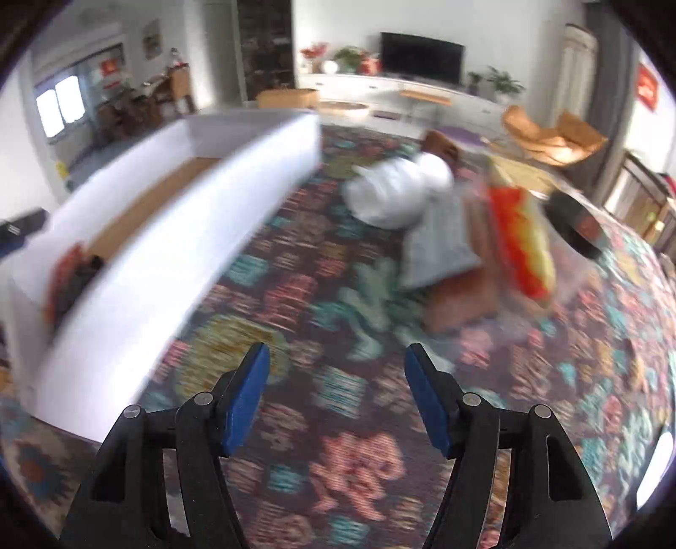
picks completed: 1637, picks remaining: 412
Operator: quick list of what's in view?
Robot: white open box, plastic-wrapped items, patterned cloth, TV, plants, orange chair, gripper fingers
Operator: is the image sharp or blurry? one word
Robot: blurry
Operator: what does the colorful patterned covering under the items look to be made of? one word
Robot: fabric
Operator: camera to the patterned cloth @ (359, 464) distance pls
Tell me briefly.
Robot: It's 16.2 centimeters away.
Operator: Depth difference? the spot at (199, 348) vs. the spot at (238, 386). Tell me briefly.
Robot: It's 14.5 centimeters farther away.
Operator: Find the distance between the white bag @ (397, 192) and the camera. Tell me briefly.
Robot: That's 28.0 centimeters.
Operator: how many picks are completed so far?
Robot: 1637 picks
